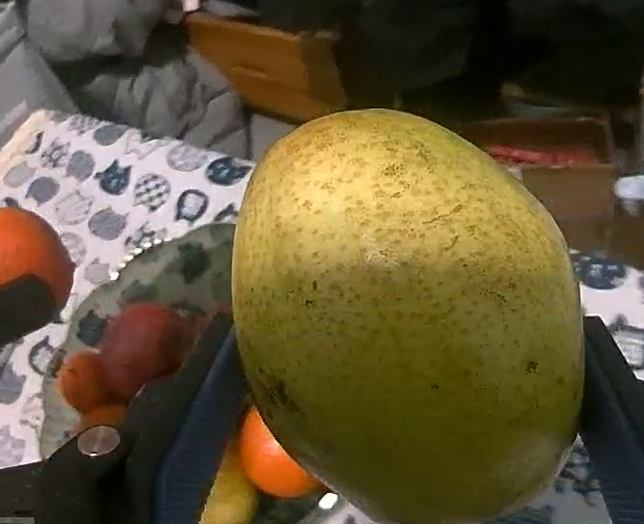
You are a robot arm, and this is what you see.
**Question:** Do you see a plate anywhere? True or false?
**Answer:** True

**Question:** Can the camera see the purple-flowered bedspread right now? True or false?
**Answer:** False

**Question:** Where in the image can you see an orange? Write "not visible" for anything that's not in the picture.
**Answer:** x=11, y=260

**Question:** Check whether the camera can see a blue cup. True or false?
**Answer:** False

